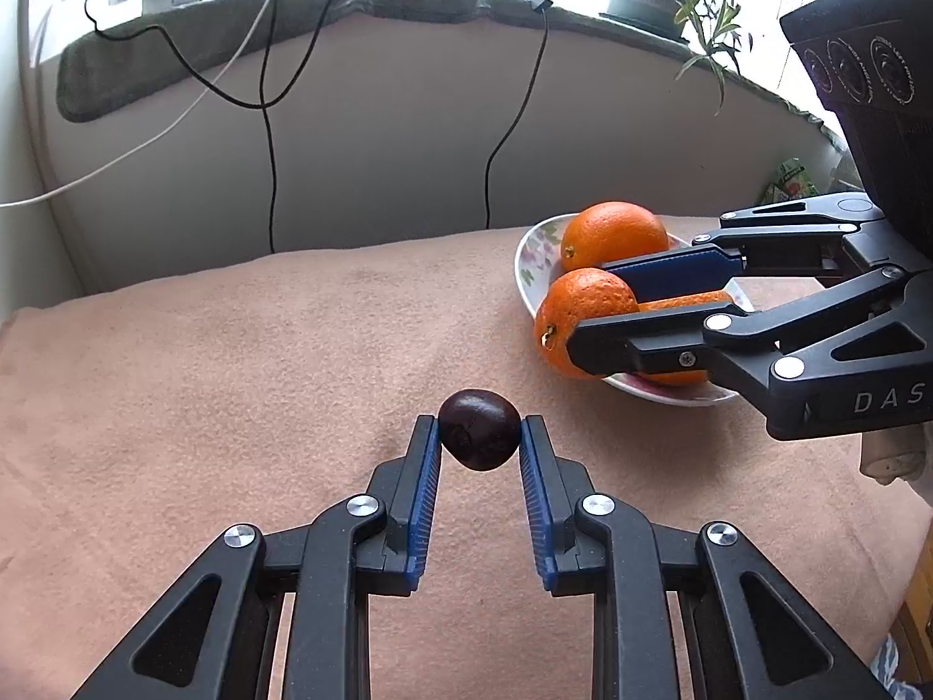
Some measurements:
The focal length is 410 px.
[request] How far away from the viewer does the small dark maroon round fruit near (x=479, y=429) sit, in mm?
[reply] Roughly 113mm.
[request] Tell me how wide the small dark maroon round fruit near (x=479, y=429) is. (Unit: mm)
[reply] Roughly 25mm.
